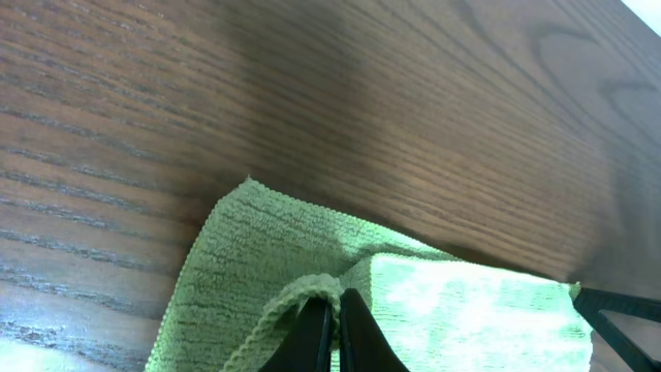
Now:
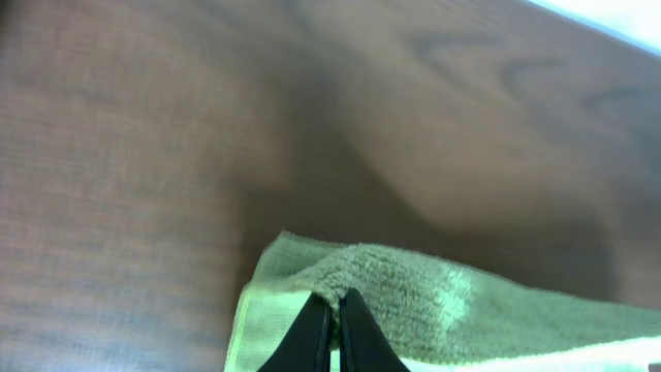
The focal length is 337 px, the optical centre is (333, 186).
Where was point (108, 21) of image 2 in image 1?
out of view
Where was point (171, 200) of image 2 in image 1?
[98, 108]
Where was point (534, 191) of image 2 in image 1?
[541, 175]
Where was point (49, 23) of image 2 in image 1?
out of view
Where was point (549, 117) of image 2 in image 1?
[570, 95]
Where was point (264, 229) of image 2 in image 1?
[229, 169]
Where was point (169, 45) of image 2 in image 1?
out of view
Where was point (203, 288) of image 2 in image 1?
[134, 236]
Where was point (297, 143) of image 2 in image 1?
[287, 63]
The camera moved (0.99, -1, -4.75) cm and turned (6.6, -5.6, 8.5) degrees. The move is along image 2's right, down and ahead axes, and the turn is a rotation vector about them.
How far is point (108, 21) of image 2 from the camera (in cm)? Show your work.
In image 1: out of view, so can't triangulate
Depth ≈ 19.8 cm
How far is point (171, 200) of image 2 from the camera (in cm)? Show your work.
In image 1: (98, 108)
Lens distortion: small
Corrected for the turn = (98, 108) rotated by (-6.6, 5.6, -8.5) degrees = (141, 182)
Shift in x = 141 - 171 = -30 px
Pixels from centre = 141 - 333 = -192 px
Depth = (focal length * move right - pixels from centre * move ahead) / shift = (337 * 0.99 - (-192) * (-4.75)) / (-30) = (333.63 - 912) / (-30) = -578.37 / (-30) = 19.3 cm
